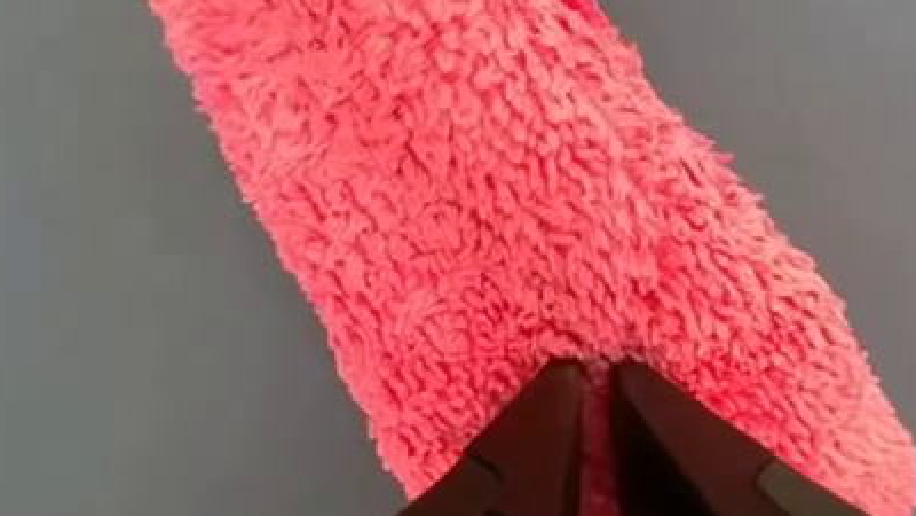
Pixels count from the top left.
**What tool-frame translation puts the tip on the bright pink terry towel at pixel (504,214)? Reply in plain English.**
Approximately 1 cm left, 2 cm up and 1 cm forward.

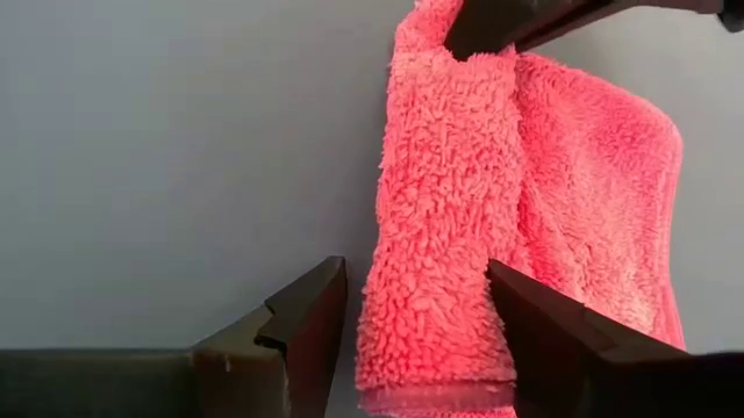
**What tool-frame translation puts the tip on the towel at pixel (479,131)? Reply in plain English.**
Approximately 2 cm right, 4 cm up and 2 cm forward.

